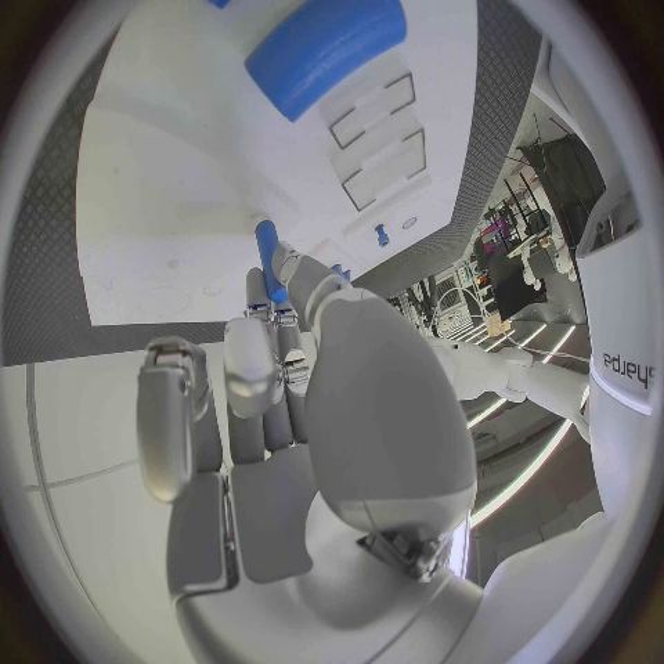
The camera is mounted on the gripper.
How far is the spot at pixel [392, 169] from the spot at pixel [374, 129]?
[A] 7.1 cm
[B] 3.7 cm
B
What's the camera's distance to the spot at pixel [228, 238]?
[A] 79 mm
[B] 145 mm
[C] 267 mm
B
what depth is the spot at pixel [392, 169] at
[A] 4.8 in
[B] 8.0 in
A
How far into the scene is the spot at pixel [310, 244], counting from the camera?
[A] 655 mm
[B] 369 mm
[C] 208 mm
C
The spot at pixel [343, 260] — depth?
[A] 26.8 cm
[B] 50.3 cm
A
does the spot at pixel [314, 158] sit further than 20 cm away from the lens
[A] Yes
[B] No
B
